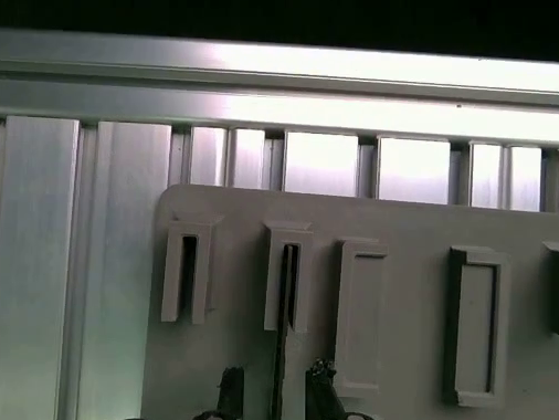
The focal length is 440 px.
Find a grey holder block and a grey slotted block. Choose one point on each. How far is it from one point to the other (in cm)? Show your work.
Grey holder block: pixel (478, 270), depth ≈ 16.9 cm
Grey slotted block: pixel (424, 300), depth ≈ 17.7 cm
Difference in the image plane ≈ 2.2 cm
Depth difference = 17.7 - 16.9 = 0.8 cm
Straight-line distance = √(difference in the image plane² + depth difference²) = √(2.2² + 0.8²) = 2.3 cm
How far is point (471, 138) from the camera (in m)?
0.186
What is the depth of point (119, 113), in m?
0.184
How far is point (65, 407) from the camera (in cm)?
18.1
